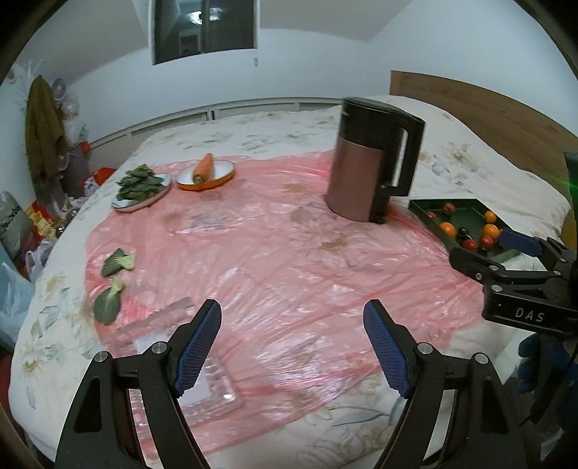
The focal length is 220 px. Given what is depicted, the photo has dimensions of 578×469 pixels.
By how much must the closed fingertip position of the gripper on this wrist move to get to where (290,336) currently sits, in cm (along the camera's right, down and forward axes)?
(0.1, 6.7, 9.7)

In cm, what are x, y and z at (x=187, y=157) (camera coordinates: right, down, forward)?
(-37.9, -32.1, 71.3)

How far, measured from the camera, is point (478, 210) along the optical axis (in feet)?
1.565

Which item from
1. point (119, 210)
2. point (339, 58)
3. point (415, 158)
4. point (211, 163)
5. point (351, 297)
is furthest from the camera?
point (339, 58)

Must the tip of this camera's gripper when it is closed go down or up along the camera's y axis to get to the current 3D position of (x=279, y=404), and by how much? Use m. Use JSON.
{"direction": "down", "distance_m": 0.118}

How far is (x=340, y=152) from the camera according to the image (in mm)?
394

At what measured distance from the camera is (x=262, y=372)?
198 millimetres

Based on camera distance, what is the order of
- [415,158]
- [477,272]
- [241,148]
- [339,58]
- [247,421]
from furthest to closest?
1. [339,58]
2. [241,148]
3. [415,158]
4. [247,421]
5. [477,272]

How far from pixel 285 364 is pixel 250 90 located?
208.1cm

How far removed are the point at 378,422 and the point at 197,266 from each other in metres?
0.314

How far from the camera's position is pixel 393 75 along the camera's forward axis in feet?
4.451

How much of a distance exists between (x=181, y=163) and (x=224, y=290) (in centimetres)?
54.6

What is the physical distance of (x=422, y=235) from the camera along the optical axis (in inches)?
14.84

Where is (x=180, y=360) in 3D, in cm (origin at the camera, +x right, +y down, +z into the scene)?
(-4.1, 4.3, 6.7)

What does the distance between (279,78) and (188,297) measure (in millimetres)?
2058

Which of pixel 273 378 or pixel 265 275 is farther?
pixel 265 275

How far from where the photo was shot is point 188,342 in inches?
2.99

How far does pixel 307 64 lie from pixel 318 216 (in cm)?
195.8

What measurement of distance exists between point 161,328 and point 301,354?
0.583 ft

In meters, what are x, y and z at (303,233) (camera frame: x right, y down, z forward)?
(0.023, -0.017, 0.376)

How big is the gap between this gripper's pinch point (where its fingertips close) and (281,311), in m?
0.134

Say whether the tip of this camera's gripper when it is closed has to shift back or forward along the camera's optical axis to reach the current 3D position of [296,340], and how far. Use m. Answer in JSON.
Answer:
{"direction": "forward", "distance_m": 0.093}

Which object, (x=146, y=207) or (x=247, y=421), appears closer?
(x=247, y=421)

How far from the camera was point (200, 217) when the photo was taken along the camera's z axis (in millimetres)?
420

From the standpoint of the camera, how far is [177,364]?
6.5cm

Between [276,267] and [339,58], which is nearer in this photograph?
[276,267]

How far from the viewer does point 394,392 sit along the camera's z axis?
168 millimetres
